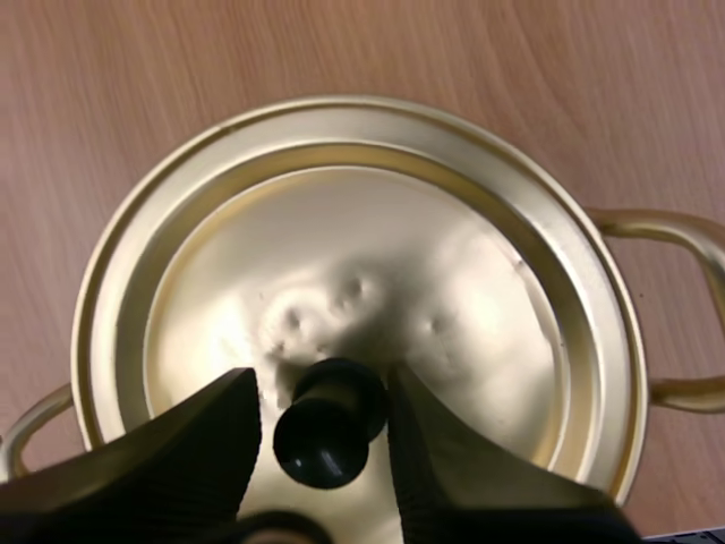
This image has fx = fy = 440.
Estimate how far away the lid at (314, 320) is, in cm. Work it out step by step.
Actual span ≈ 16.4 cm
Edge pixels: (76, 320), (632, 320)
Apparent span = 632 - 76 = 556 px
Depth = focal length × actual span / apparent span = 440 × 16.4 / 556 = 13.0 cm
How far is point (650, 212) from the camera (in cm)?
17.0
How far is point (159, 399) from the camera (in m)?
0.145
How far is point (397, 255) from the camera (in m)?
0.127
